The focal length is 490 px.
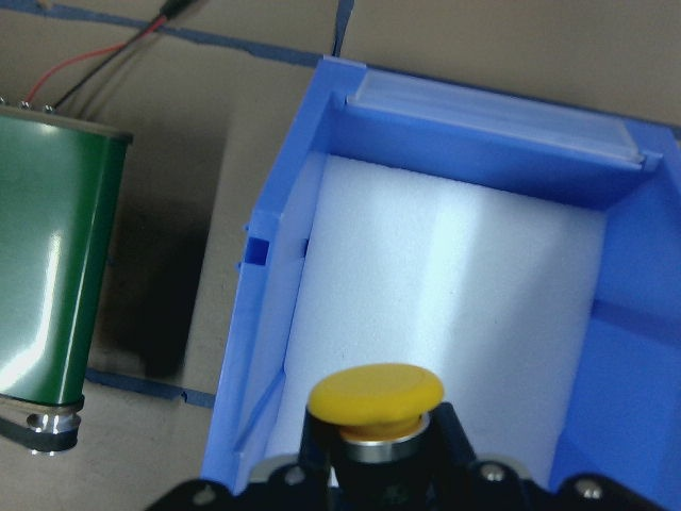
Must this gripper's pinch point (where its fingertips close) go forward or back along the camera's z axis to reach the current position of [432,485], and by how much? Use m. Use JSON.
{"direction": "back", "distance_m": 0.019}

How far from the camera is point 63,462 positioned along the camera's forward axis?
0.342m

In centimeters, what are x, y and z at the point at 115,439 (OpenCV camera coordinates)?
(-15.6, 12.6, 34.0)

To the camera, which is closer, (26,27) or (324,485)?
(324,485)

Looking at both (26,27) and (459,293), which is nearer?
(459,293)

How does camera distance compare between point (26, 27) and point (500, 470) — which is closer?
point (500, 470)

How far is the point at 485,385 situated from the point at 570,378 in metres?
0.051

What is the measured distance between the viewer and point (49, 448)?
0.878ft

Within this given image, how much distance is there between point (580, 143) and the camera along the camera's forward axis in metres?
0.256

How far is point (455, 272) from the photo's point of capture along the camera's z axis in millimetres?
303

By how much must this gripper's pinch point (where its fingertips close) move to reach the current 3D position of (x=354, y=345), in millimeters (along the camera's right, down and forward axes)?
(-4, -2, 147)

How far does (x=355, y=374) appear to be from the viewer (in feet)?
0.525

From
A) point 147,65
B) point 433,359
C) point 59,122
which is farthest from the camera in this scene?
point 147,65

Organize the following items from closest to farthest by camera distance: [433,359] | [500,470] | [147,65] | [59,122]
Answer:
[500,470]
[59,122]
[433,359]
[147,65]

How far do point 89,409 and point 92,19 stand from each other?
265 mm

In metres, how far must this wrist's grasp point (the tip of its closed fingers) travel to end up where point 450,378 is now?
0.156

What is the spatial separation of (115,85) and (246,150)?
9.9 cm

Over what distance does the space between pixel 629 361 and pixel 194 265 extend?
0.865ft

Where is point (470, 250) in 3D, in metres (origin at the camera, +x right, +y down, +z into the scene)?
(0.078, -0.003, 0.302)

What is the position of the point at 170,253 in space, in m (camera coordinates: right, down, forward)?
(-0.116, -0.001, 0.333)

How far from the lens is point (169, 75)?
33.0 cm

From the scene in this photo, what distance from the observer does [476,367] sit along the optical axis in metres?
0.304

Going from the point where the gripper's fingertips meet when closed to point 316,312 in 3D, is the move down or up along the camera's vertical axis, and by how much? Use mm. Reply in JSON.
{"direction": "up", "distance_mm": 22}

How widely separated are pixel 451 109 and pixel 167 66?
0.632 ft

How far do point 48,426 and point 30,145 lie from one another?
15.2 cm

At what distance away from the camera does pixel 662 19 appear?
1.037 feet

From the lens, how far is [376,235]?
0.995ft
